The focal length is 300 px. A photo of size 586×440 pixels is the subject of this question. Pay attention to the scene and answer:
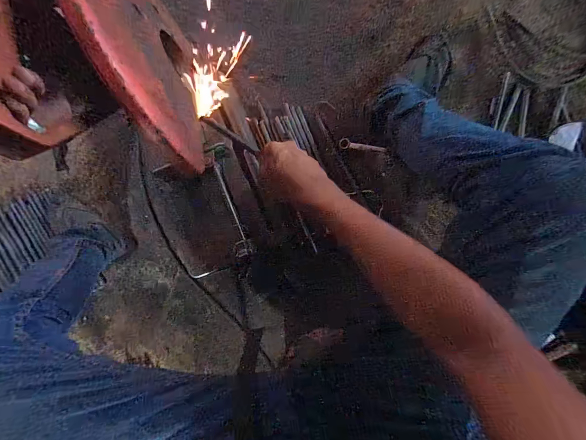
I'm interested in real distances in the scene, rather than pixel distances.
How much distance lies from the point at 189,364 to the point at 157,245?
1.032 ft

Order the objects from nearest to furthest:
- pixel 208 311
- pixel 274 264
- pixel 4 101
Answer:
pixel 4 101 → pixel 274 264 → pixel 208 311

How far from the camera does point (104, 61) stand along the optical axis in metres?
0.270

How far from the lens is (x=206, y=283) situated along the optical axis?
2.479 feet

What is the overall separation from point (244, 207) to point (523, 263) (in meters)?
0.514

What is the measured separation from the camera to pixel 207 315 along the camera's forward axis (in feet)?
2.486

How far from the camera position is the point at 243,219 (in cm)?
68.2

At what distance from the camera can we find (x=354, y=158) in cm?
71.5

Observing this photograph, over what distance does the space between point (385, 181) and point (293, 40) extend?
0.434 meters

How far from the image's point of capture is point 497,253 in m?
0.470

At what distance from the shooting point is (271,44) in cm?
76.2

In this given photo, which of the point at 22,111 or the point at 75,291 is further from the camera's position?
the point at 75,291

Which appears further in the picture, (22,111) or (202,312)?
(202,312)

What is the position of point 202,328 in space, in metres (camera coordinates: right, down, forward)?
(-0.231, 0.277, 0.758)

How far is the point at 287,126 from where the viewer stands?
2.418 feet

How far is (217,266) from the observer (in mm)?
732

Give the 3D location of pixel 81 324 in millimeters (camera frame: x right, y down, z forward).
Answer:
(-545, 269, 765)

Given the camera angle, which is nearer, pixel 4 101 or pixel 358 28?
pixel 4 101

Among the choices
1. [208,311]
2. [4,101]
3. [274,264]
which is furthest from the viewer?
[208,311]

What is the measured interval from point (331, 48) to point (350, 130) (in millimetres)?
236

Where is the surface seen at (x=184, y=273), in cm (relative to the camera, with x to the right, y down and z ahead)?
(-28.0, 13.8, 77.0)

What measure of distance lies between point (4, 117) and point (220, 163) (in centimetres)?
43.3

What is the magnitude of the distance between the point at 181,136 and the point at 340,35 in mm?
594
